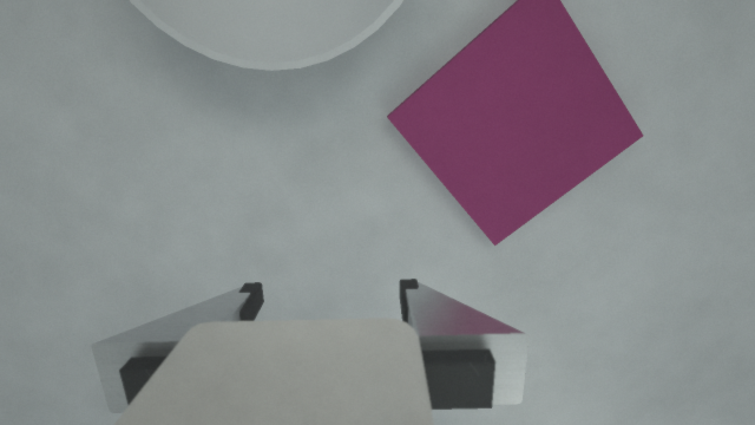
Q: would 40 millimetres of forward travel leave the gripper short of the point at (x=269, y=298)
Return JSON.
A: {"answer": true}
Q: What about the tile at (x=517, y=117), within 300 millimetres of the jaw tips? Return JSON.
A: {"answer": true}
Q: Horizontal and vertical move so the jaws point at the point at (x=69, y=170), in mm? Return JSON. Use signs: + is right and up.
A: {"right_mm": -148, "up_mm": 32}
